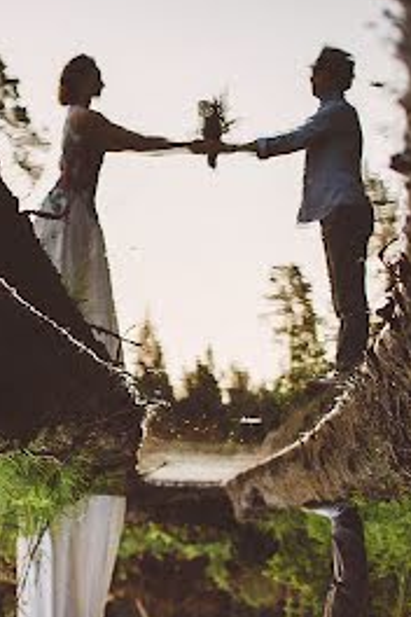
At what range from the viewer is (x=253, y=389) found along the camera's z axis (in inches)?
479

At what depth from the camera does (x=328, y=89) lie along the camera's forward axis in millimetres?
5973

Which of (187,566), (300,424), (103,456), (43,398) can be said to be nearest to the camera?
(43,398)

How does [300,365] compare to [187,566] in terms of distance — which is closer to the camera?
[300,365]

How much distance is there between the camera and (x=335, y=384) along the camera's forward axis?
233 inches

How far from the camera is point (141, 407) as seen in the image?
21.1ft

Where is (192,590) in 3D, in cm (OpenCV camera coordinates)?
(-18, 383, 1380)

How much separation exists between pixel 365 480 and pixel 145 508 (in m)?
6.23

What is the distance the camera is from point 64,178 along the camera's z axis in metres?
6.52

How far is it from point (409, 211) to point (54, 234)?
13.1 ft

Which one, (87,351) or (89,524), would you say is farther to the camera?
(89,524)

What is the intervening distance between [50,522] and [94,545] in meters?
0.55

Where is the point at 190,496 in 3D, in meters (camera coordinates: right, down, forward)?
(-0.18, 2.13, 11.51)

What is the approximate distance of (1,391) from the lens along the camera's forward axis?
3.88 metres

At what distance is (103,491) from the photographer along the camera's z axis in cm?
605

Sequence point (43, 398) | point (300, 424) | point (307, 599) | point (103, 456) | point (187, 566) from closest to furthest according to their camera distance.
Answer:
1. point (43, 398)
2. point (103, 456)
3. point (300, 424)
4. point (307, 599)
5. point (187, 566)

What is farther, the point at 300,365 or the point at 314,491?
the point at 300,365

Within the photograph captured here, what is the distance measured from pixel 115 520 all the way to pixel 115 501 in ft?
0.38

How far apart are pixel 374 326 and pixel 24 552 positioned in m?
3.09

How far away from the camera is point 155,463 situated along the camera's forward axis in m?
11.9

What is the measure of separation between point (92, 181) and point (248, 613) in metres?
10.4

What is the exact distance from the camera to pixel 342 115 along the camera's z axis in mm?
5873

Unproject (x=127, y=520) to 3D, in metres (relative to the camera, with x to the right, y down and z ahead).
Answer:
(-0.88, 2.38, 11.37)
